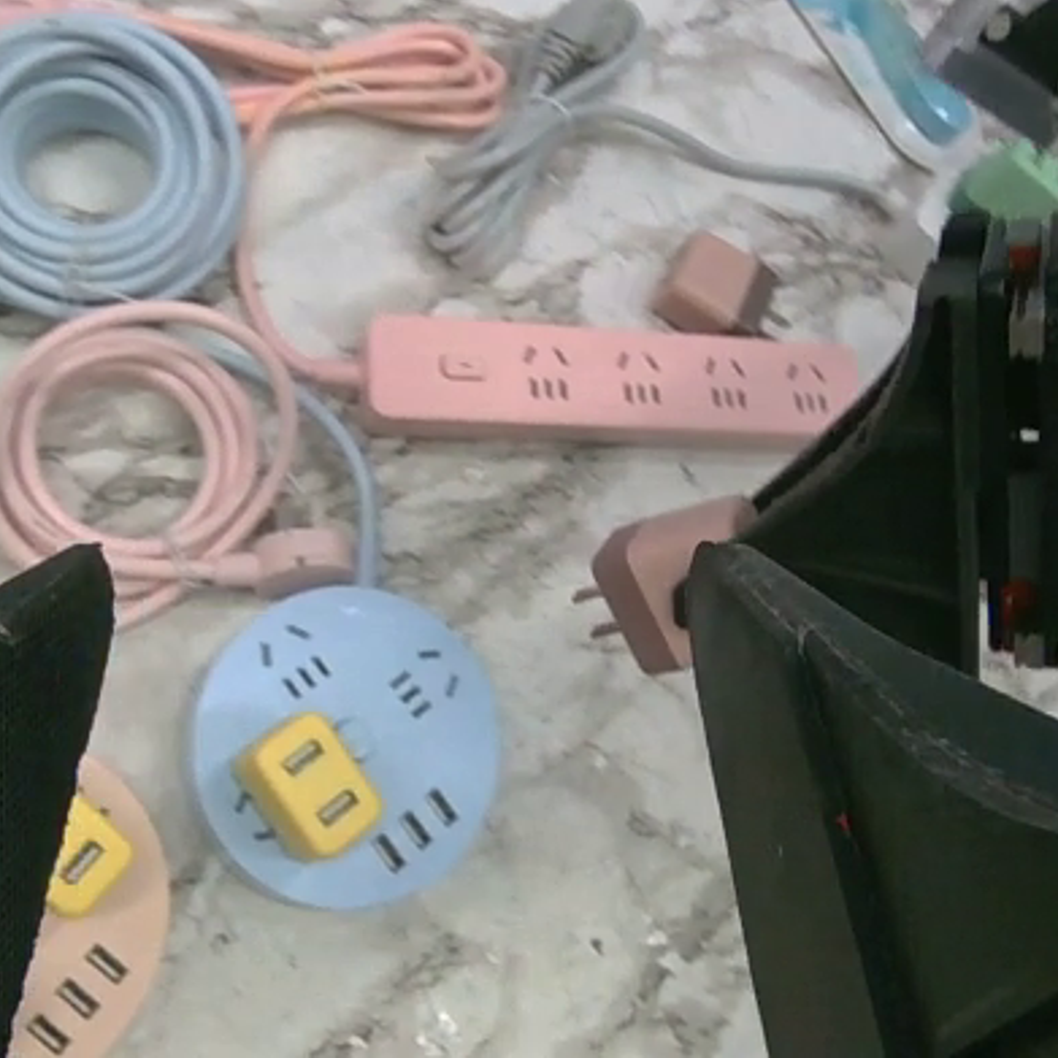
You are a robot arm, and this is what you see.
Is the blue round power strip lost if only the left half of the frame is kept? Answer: no
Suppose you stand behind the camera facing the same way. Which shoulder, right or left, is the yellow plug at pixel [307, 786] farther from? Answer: right
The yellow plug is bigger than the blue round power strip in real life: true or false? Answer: false
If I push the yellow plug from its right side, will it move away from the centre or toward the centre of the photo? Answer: away from the centre
